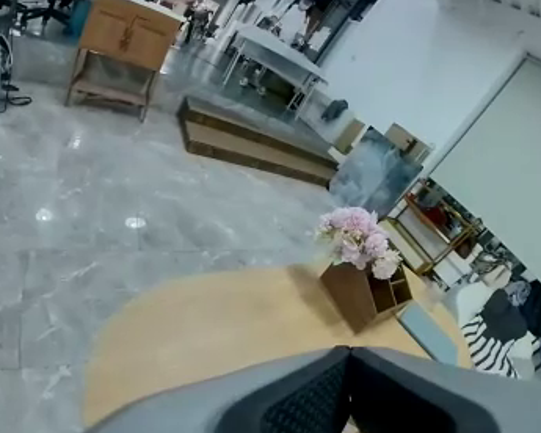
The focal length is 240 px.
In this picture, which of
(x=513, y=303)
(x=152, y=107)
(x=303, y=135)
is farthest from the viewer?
(x=303, y=135)

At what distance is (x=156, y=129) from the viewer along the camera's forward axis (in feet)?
5.795

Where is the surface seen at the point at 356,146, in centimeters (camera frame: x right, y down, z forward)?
(81.6, -70.6, 217.5)

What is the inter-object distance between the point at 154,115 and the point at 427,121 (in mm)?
2628

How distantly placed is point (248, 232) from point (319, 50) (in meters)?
4.547

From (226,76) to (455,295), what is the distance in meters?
3.282

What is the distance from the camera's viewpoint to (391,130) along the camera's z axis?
239.3cm

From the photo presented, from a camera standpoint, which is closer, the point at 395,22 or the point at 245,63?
the point at 395,22

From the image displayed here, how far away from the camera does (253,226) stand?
4.597 feet

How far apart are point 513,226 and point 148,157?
118.30 inches

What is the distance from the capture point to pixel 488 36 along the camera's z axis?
148.2 centimetres

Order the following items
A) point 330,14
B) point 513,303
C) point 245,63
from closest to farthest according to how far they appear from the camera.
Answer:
point 513,303
point 245,63
point 330,14

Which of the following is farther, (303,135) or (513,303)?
(303,135)

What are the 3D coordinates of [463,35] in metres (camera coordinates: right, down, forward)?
(1.983, -2.174, 1.715)

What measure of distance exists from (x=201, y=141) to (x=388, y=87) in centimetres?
232.2

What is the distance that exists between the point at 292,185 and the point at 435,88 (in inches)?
76.56

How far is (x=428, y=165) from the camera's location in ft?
6.792

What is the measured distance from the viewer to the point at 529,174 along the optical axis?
1326 millimetres

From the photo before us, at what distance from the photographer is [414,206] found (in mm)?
1924

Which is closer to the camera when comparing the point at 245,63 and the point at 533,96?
the point at 533,96

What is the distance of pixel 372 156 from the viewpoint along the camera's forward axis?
2015mm

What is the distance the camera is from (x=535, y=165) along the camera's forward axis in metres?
1.274

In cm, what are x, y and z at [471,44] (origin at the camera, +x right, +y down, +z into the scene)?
(201.3, -200.0, 165.0)
